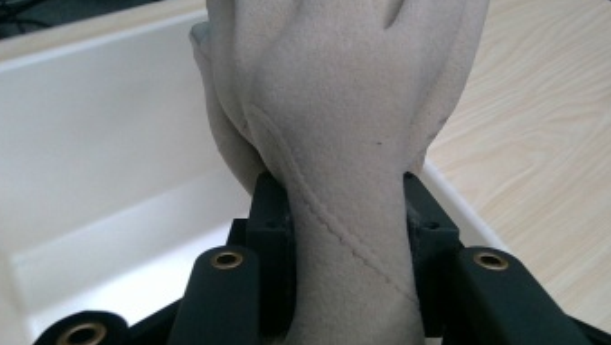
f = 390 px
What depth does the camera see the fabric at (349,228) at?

Approximately 0.080 m.

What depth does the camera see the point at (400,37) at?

Approximately 0.094 m.

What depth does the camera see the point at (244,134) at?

Approximately 0.106 m.

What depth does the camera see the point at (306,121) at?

Approximately 0.087 m.

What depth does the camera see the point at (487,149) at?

Approximately 0.375 m.

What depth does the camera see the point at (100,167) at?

Approximately 0.260 m.

